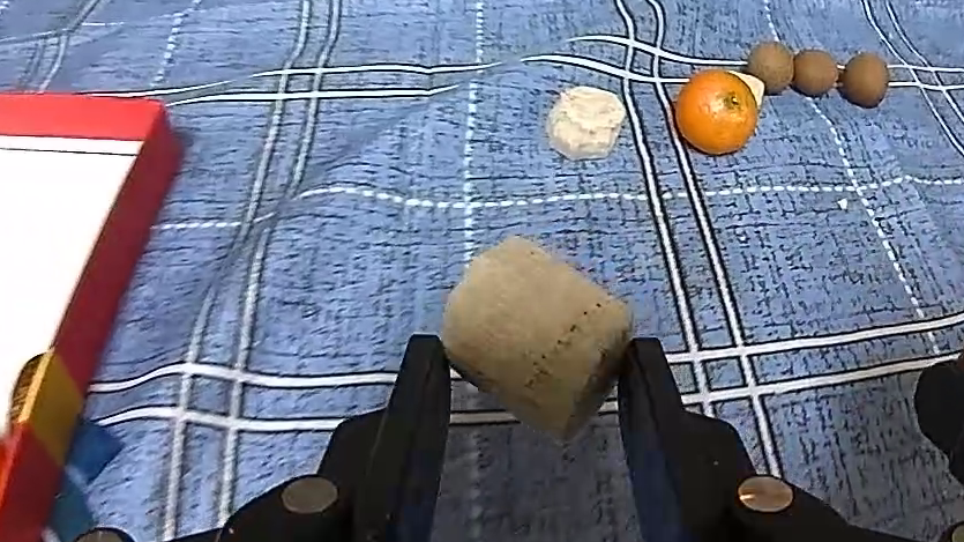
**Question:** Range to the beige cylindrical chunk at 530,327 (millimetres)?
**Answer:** About 107 millimetres.

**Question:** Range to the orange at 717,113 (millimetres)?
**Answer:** About 264 millimetres.

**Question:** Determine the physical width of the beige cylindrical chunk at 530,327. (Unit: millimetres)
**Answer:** About 29 millimetres.

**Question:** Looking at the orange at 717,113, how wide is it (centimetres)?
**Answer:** About 3.2 centimetres.

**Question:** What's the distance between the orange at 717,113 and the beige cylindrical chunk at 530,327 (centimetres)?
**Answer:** About 17.9 centimetres.

